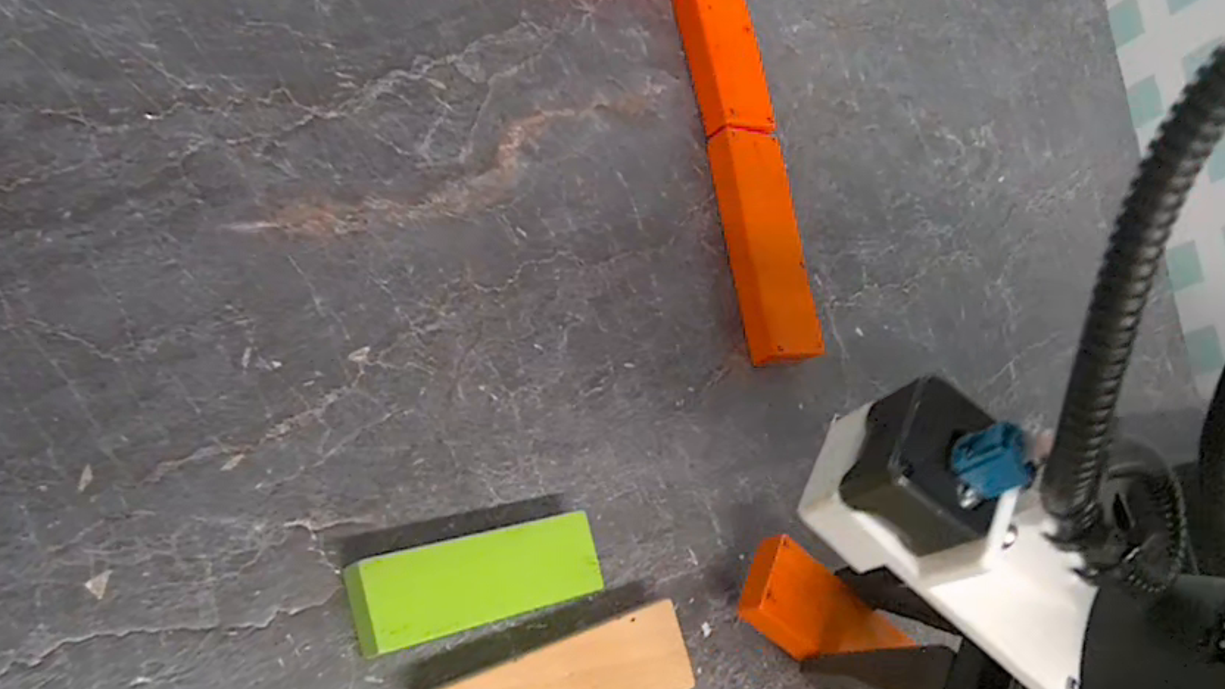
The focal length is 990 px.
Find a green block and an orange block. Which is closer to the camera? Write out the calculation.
Green block: at (429, 594), depth ≈ 27.4 cm
Orange block: at (742, 152), depth ≈ 39.6 cm
Depths: 27.4 < 39.6
Closer: green block
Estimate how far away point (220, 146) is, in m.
0.27
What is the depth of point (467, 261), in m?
0.32
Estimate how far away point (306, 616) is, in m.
0.26
